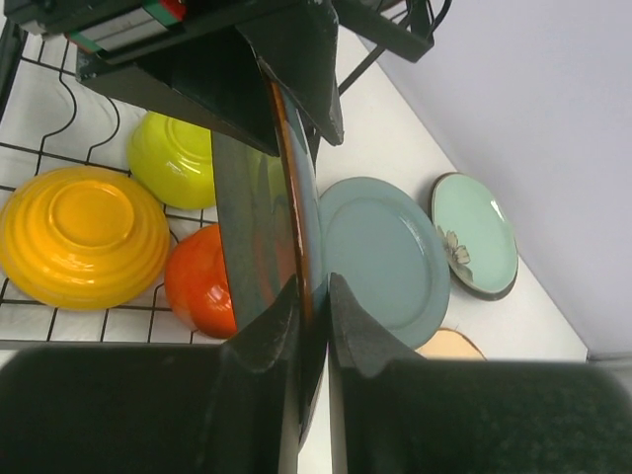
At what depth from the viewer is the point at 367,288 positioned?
459 millimetres

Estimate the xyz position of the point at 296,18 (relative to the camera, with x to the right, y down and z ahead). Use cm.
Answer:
(-0.5, -5.1, 8.8)

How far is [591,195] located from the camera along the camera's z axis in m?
0.61

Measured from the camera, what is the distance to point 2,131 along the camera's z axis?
1.044 ft

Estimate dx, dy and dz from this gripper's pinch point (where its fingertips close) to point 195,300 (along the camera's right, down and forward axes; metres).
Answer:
(-0.100, 0.031, 0.170)

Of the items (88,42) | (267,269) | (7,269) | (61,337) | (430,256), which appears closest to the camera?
(88,42)

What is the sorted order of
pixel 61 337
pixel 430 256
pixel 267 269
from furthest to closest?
pixel 430 256 → pixel 61 337 → pixel 267 269

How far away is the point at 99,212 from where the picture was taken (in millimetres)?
286

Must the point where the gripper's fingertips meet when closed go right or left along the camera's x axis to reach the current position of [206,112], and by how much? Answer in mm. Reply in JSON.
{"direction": "left", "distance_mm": 34}

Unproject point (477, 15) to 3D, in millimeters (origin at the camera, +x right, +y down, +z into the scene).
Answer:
(239, -338, 569)

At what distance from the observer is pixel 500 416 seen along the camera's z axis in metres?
0.03

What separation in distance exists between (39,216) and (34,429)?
0.30m

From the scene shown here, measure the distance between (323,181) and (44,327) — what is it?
0.34m

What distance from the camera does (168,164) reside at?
338 mm

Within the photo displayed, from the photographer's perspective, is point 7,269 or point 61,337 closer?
point 7,269

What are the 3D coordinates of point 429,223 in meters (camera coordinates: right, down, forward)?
(0.155, -0.026, 0.534)

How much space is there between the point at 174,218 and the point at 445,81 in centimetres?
51.2

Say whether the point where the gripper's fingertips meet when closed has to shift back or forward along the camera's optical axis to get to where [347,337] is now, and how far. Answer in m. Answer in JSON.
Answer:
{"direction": "back", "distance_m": 0.062}

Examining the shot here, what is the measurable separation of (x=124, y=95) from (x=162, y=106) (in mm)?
11

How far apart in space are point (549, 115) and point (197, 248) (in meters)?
0.56

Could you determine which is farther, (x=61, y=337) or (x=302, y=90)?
(x=61, y=337)

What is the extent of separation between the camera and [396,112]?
0.65m

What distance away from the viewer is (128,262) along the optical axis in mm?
299

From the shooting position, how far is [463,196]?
0.63 metres

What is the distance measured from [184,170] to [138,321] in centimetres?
13.7

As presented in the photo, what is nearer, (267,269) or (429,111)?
(267,269)

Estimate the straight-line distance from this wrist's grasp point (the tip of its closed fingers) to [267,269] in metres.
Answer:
0.06
